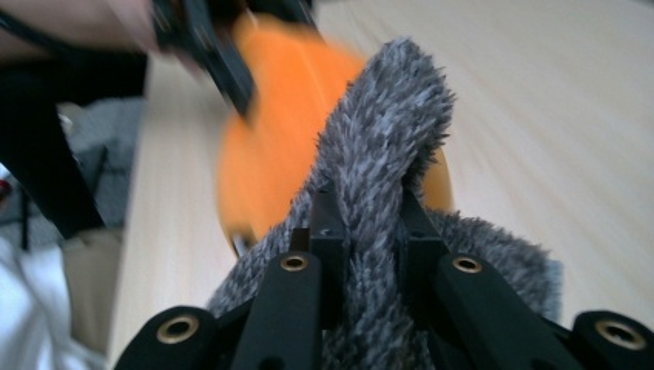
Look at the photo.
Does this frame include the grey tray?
no
For the log: distance between point column 378, row 316 and point column 394, row 270? Report lengths in centimetres. No need to be exact. Answer in a sentence.
The segment joining point column 378, row 316 and point column 394, row 270 has a length of 1 cm.
I'm wondering how far point column 454, row 151 is from the orange plush near column 278, row 145. Report lengths in centimetres. No need to be exact. Answer in a sentence.
The distance of the orange plush near column 278, row 145 from point column 454, row 151 is about 18 cm.
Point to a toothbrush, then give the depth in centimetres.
This photo doesn't show any toothbrush.
Point to the grey furry fabric, then give the depth in centimetres.
column 381, row 154, 8 cm
